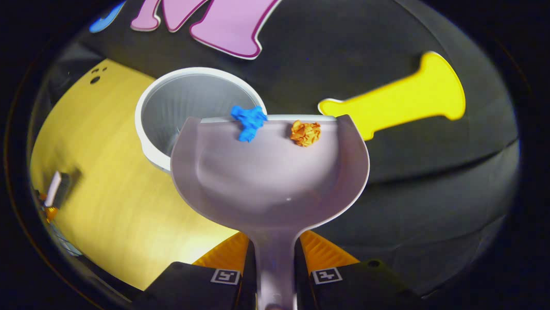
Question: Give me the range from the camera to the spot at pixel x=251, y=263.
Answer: roughly 82 millimetres

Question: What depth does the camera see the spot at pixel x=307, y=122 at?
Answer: roughly 196 millimetres

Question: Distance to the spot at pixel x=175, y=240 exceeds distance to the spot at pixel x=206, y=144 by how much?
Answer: roughly 134 millimetres

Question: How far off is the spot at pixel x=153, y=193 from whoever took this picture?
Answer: roughly 319 millimetres

